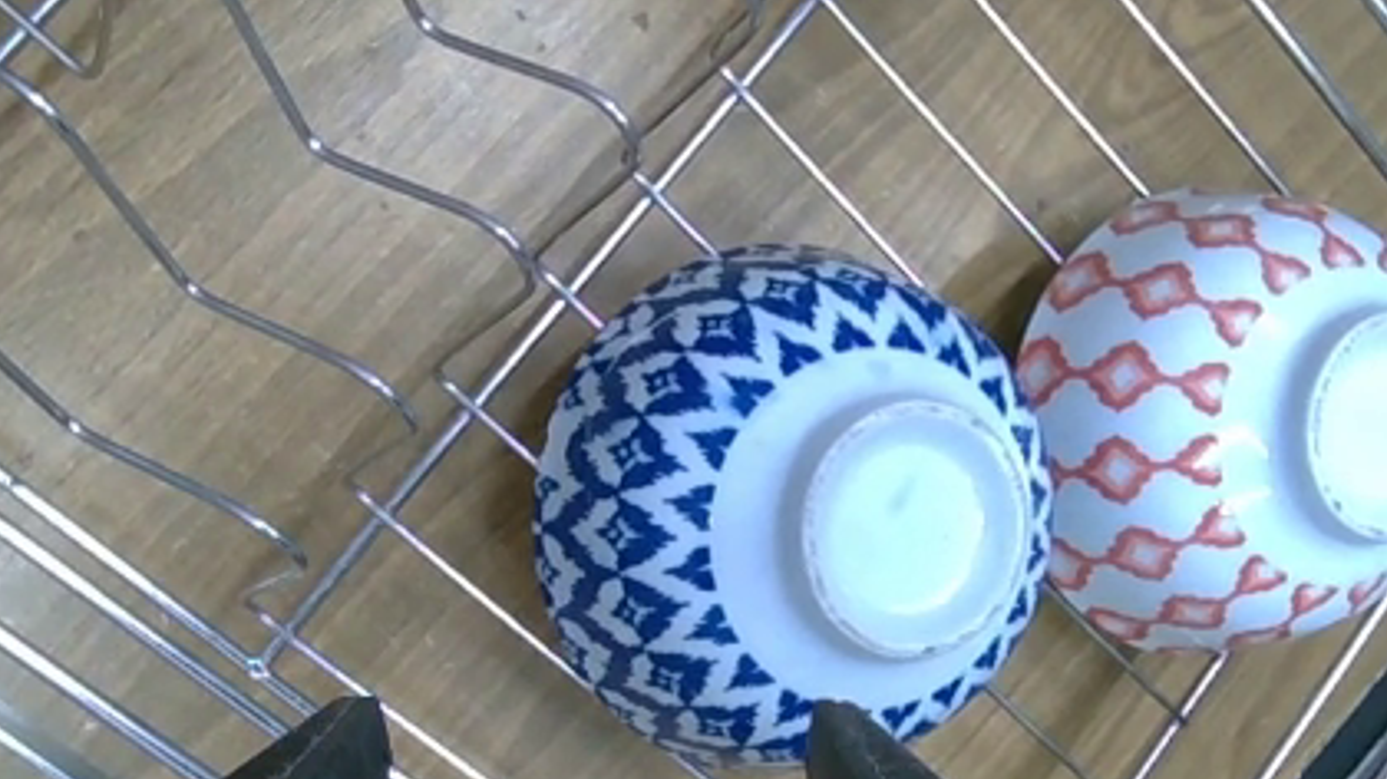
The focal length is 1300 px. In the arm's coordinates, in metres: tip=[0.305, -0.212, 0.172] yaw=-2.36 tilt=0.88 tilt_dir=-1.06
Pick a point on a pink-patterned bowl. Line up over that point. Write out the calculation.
Pink-patterned bowl: at (1246, 371)
Where the gripper would land: (417, 624)
Offset right in the picture ≈ 0.163 m
Offset up in the picture ≈ 0.055 m
Picture right, in the arm's axes = (cos(yaw), sin(yaw)) = (cos(-2.36), sin(-2.36)) = (-0.710, -0.704)
Picture up, in the arm's axes = (-sin(yaw), cos(yaw)) = (0.704, -0.710)
Move = offset right * picture right + offset up * picture up = 0.163 * (-0.710, -0.704) + 0.055 * (0.704, -0.710) = (-0.077, -0.154) m
Goal = tip + move = (0.305, -0.212) + (-0.077, -0.154) = (0.228, -0.366) m
Length of the move = sqrt((-0.077)^2 + (-0.154)^2) = 0.172 m
Already lined up (within 0.02 m)? 0.172 >= 0.02, so no
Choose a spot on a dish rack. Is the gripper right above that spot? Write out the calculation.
Dish rack: at (899, 80)
Where the gripper would land: (417, 624)
Offset right in the picture ≈ 0.118 m
Offset up in the picture ≈ 0.132 m
Picture right, in the arm's axes = (cos(yaw), sin(yaw)) = (cos(-2.36), sin(-2.36)) = (-0.710, -0.704)
Picture up, in the arm's axes = (-sin(yaw), cos(yaw)) = (0.704, -0.710)
Move = offset right * picture right + offset up * picture up = 0.118 * (-0.710, -0.704) + 0.132 * (0.704, -0.710) = (0.009, -0.177) m
Goal = tip + move = (0.305, -0.212) + (0.009, -0.177) = (0.314, -0.389) m
Length of the move = sqrt(0.009^2 + (-0.177)^2) = 0.177 m
Lined up (within 0.02 m)? 0.177 >= 0.02, so no
